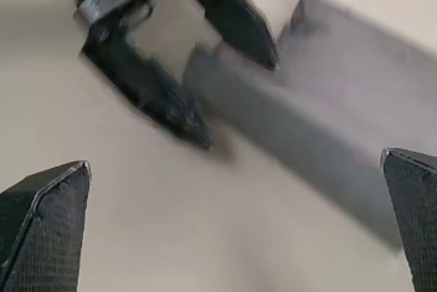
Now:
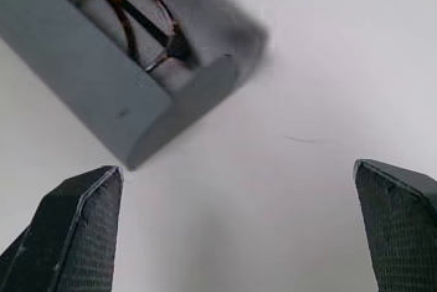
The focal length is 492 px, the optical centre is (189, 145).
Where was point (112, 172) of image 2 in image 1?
on the gripper
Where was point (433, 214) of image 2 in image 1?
on the gripper
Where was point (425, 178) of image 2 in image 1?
on the gripper
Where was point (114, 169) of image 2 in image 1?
on the gripper
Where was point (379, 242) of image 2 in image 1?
on the gripper
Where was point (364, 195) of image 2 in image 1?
on the gripper
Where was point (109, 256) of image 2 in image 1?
on the gripper
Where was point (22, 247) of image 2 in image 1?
on the gripper
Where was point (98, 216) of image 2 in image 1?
on the gripper
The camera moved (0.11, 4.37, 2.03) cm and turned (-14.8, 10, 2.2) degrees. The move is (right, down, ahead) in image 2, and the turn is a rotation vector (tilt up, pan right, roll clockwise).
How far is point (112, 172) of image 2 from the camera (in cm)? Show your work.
Same point in image 1: it moves with the camera, so can't triangulate
Estimated depth ≈ 9.5 cm
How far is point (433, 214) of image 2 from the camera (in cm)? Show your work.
Same point in image 1: it moves with the camera, so can't triangulate
Estimated depth ≈ 7.2 cm
